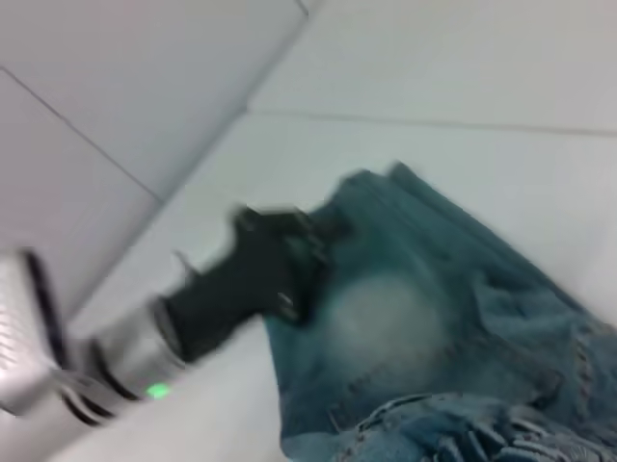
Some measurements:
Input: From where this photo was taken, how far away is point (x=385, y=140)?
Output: 63.2 cm or so.
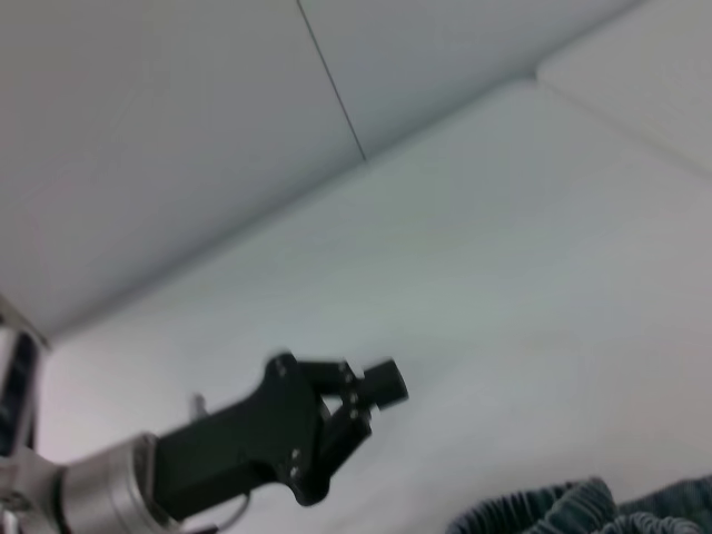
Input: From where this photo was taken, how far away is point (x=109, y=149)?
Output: 64.1 cm or so.
